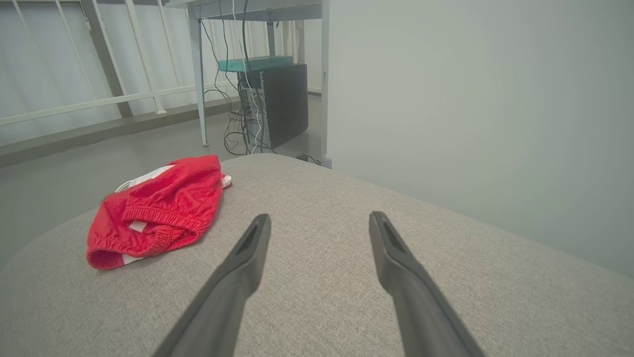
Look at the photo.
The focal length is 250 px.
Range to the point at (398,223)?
323 mm
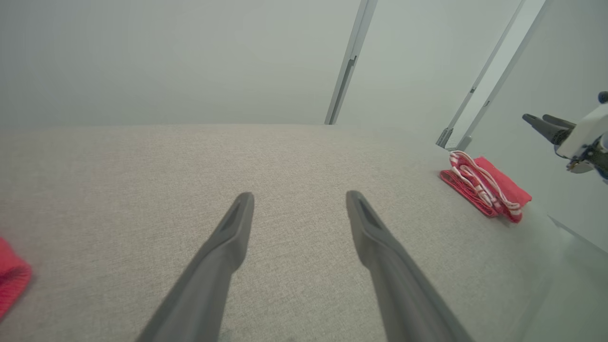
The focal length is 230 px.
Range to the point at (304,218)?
257 mm
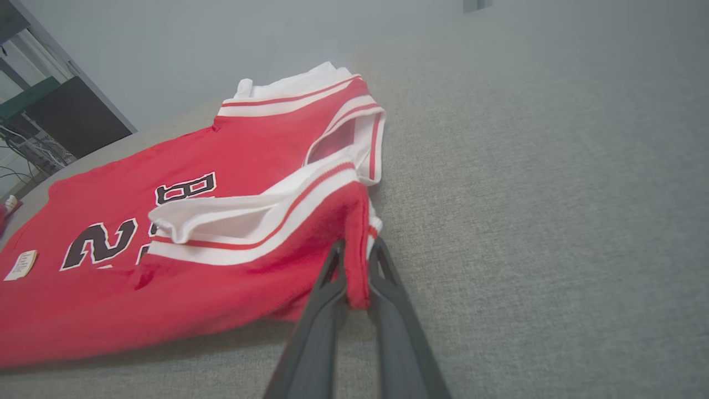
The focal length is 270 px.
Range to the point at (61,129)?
1133 mm
